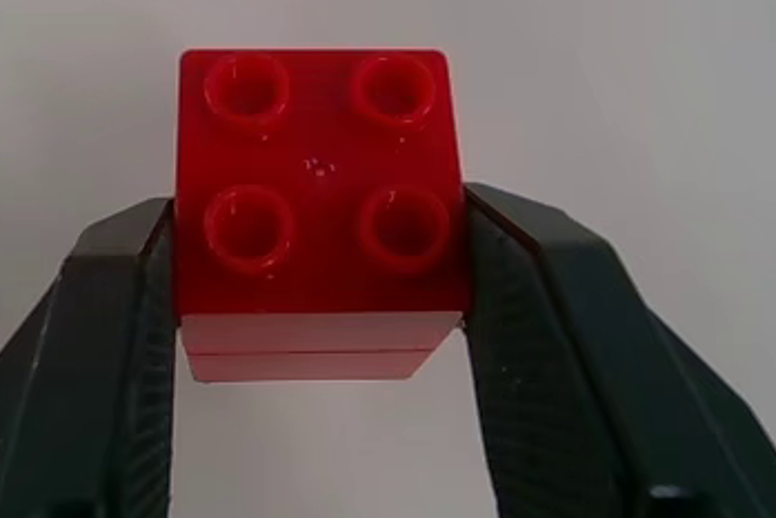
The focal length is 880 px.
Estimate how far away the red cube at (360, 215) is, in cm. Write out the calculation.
Actual size ≈ 3.0 cm
Opposite edges: (176, 215), (463, 215)
Apparent size = 463 - 176 = 287 px
Depth = focal length × actual size / apparent size = 880 × 3.0 / 287 = 9.2 cm
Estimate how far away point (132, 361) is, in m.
0.07
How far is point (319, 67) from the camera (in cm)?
9.6
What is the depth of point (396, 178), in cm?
9.3
